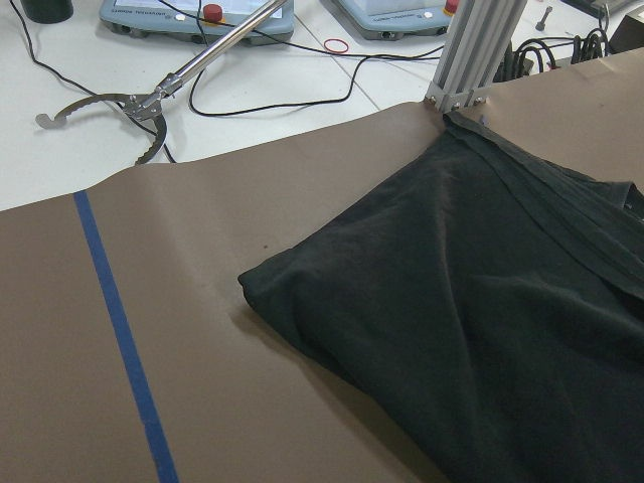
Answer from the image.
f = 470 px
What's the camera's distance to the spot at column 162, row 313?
Maybe 0.337 m.
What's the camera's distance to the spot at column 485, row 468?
Maybe 0.290 m.
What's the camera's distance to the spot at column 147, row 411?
Maybe 0.295 m.
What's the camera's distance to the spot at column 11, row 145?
Maybe 0.562 m.
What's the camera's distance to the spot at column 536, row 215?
Maybe 0.428 m.
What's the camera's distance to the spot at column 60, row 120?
Maybe 0.584 m.
